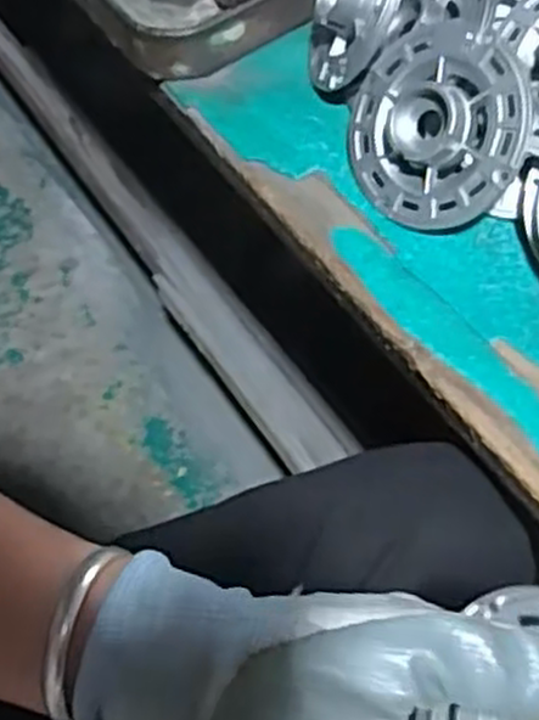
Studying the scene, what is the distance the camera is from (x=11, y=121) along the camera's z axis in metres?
1.56

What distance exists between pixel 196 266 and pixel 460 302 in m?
0.64

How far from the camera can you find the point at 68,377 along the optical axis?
1.30 m

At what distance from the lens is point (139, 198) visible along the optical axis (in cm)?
117.0

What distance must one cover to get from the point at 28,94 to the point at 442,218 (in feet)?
2.96

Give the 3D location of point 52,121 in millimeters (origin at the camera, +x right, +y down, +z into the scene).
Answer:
(-293, -323, 1231)

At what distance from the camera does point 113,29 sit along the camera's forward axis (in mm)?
600

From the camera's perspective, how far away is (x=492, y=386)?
47.2 cm

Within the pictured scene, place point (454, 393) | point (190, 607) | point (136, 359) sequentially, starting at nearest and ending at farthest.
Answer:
point (190, 607), point (454, 393), point (136, 359)

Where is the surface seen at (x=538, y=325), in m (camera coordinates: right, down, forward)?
(0.144, -0.019, 0.487)

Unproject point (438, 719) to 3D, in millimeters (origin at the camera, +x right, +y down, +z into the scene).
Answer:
(52, 110, 281)

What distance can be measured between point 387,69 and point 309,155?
2.76 inches

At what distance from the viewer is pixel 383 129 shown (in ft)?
1.70

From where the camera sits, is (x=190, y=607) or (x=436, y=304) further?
(x=436, y=304)

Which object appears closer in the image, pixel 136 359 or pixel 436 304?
pixel 436 304

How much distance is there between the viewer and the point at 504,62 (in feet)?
1.57

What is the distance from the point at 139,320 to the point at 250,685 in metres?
1.10

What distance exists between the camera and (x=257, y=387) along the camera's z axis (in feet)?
3.39

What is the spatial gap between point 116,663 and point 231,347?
2.571 ft

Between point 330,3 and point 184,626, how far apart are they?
0.42m

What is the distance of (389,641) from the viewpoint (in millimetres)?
265

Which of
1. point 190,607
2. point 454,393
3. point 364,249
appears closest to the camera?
point 190,607
